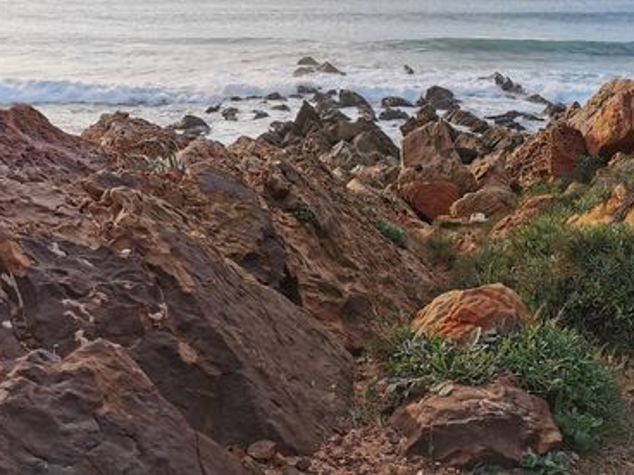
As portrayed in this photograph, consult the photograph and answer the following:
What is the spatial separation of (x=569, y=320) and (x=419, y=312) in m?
0.99

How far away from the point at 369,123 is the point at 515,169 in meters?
5.78

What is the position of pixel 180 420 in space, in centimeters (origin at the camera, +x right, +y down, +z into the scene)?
(-46, 62, 321)

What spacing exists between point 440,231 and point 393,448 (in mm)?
5064

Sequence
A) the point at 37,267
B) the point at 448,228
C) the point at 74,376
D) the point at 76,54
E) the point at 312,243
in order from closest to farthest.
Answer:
the point at 74,376 → the point at 37,267 → the point at 312,243 → the point at 448,228 → the point at 76,54

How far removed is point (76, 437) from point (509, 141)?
12541 millimetres

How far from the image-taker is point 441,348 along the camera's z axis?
462 cm

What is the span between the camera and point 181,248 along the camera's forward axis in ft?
14.4

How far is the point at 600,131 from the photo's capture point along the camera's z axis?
9755mm

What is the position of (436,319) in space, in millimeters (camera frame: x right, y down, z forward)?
(648, 443, 5128)

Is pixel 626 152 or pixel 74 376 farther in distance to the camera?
pixel 626 152

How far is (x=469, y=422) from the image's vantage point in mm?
4061

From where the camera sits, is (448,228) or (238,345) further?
(448,228)

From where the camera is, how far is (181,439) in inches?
123

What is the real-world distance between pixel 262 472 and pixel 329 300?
214cm

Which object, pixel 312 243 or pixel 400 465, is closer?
pixel 400 465

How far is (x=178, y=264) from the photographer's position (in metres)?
4.26

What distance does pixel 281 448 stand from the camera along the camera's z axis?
12.9 feet

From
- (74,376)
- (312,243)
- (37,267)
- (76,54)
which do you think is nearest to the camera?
(74,376)

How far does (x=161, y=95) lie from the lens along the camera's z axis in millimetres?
23339

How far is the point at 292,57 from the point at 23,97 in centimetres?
864

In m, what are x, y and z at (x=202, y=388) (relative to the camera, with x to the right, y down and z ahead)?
(-0.47, 0.61, 3.89)

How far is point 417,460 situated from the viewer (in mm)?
4071
